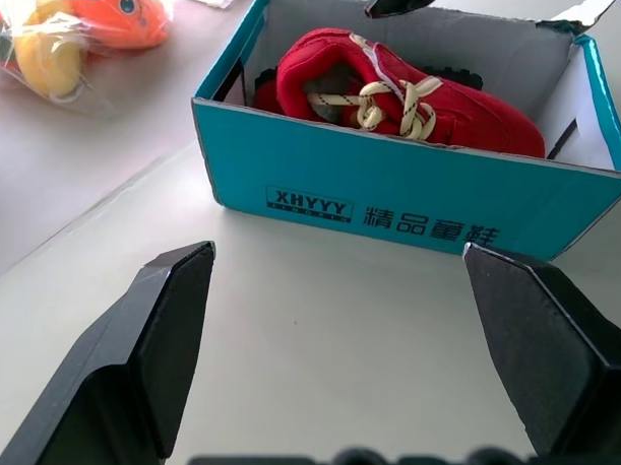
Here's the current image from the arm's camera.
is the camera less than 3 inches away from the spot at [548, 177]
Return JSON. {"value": false}
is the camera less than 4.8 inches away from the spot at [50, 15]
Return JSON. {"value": false}
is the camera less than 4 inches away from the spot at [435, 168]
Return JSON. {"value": false}
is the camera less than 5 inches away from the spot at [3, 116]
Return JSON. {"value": false}
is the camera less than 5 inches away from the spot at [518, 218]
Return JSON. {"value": false}
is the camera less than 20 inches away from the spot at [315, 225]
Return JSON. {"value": true}
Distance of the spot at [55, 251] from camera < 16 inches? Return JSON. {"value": true}
